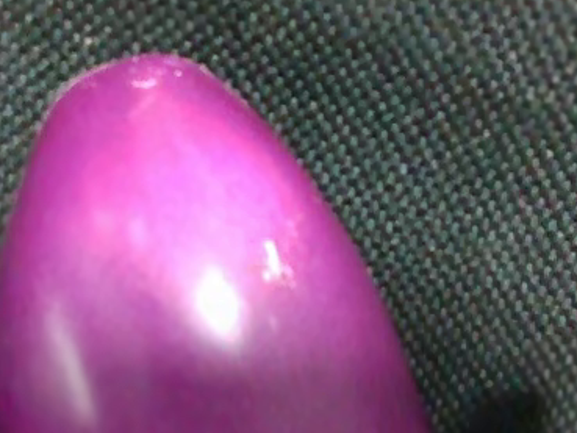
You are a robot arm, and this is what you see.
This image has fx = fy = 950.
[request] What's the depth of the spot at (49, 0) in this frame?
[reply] 4.7 inches.
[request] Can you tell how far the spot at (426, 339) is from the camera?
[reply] 5.3 inches.
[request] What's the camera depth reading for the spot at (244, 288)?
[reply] 3.7 inches.
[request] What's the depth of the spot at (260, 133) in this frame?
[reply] 4.0 inches.
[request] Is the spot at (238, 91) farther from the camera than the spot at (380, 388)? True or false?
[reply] True.
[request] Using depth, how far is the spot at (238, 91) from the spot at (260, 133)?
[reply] 0.9 inches.
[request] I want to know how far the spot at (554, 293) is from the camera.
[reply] 5.3 inches.
